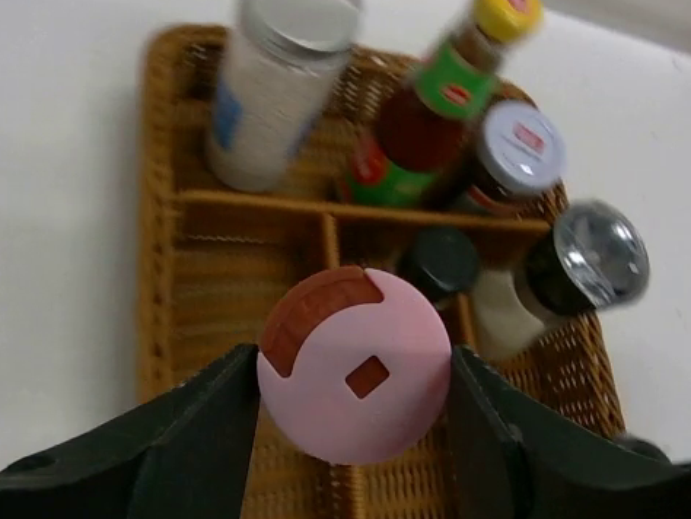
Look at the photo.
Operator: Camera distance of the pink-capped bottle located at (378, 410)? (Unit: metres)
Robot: 0.129 m.
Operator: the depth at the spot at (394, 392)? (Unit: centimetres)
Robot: 13.0 cm.
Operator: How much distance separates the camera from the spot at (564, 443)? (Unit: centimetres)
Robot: 7.9 cm.
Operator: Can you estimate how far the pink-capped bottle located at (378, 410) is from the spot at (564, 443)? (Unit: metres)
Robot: 0.056 m.
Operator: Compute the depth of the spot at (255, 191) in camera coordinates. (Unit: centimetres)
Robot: 38.8 cm.
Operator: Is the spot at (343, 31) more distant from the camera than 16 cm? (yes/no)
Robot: Yes.
